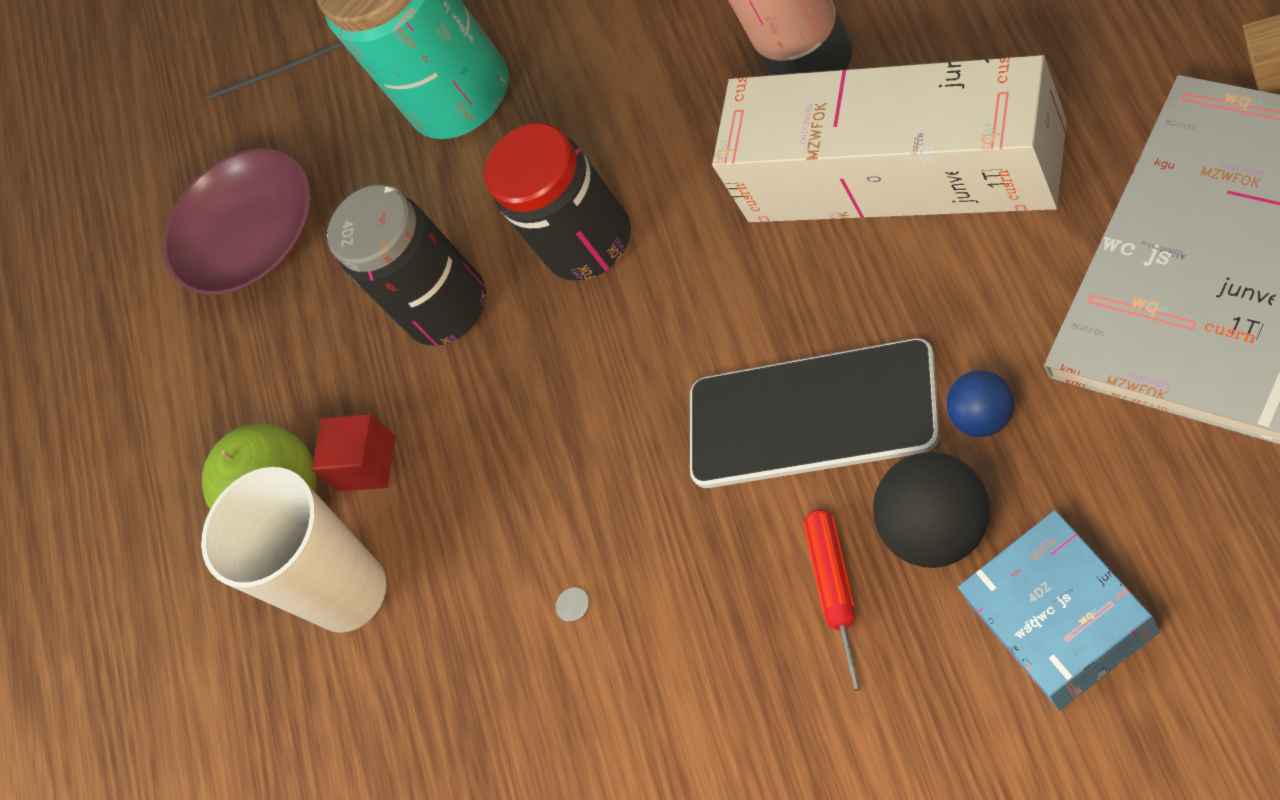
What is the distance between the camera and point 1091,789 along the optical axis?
3.485ft

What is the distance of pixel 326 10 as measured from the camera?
1343 millimetres

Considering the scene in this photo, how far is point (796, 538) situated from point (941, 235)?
22.0cm

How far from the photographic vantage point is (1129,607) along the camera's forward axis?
3.510ft

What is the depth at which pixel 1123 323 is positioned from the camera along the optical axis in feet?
3.800

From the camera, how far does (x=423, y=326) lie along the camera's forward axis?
1338 millimetres

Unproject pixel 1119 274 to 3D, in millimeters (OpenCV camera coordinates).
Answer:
(286, -75, 1174)

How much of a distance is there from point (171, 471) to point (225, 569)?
0.681ft

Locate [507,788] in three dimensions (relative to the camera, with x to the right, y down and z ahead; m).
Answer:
(-0.080, 0.236, 1.196)

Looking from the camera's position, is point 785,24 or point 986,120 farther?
point 785,24

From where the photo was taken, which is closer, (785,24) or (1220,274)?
(1220,274)

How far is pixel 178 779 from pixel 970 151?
2.126ft

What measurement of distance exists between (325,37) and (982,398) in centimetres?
66.5

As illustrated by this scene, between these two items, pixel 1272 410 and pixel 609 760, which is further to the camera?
pixel 609 760

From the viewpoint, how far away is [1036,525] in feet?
3.646

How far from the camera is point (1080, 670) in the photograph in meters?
1.065

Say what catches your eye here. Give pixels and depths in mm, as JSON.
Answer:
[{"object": "screwdriver", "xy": [831, 579], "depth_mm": 1156}, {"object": "box", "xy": [1059, 609], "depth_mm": 1084}]

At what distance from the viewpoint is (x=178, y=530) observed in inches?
54.47
